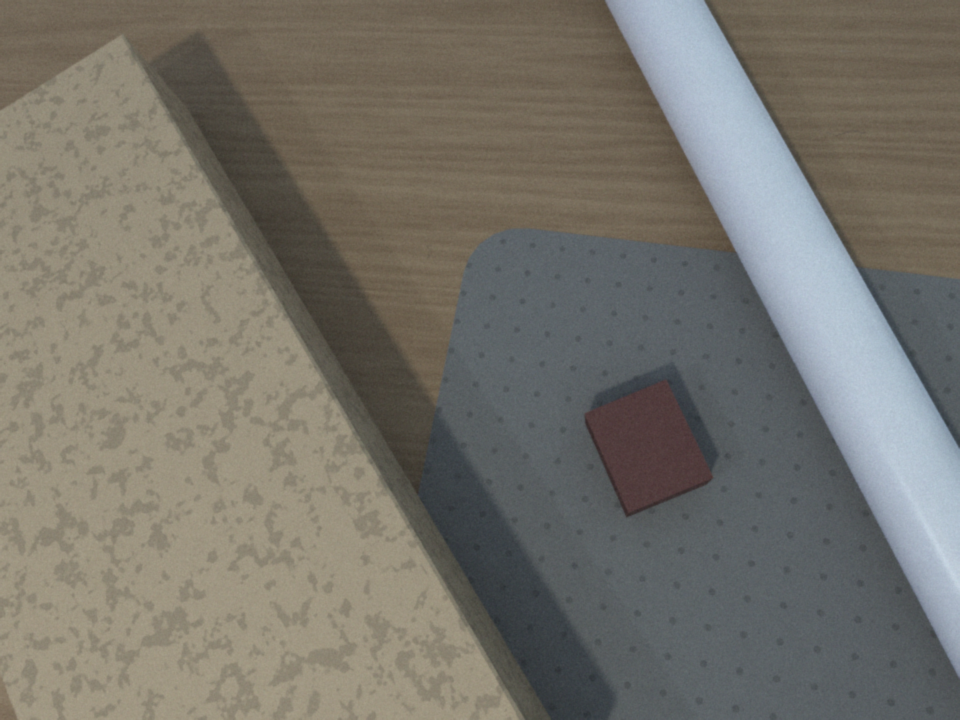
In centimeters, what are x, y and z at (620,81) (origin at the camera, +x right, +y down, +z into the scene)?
(4.5, -8.9, 26.4)

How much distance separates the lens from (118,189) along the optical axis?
0.754 ft

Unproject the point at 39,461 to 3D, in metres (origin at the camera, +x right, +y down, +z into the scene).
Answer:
(-0.113, 0.026, 0.211)

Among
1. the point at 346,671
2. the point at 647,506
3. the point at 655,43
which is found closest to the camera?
the point at 346,671

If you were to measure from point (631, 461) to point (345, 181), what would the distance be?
0.426 ft

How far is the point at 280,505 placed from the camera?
199 millimetres

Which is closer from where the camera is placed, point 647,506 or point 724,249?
point 647,506

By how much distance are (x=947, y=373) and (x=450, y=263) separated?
0.144 m

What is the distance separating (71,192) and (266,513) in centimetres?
11.0

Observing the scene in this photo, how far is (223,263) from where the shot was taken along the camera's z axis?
0.719 ft

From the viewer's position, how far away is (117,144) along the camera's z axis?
234 millimetres

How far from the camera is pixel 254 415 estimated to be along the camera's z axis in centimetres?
20.6

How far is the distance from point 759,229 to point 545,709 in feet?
0.457

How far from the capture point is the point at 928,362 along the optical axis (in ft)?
0.745

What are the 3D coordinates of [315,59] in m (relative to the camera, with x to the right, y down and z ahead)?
(-0.056, -0.103, 0.283)

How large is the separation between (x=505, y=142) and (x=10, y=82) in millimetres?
184

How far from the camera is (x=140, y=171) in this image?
0.230m

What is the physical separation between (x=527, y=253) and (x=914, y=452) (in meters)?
0.118

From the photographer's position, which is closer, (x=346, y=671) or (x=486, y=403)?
(x=346, y=671)

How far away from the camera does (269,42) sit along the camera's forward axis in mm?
287

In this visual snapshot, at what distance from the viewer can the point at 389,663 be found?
0.186 meters

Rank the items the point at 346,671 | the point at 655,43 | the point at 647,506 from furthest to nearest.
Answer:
1. the point at 655,43
2. the point at 647,506
3. the point at 346,671
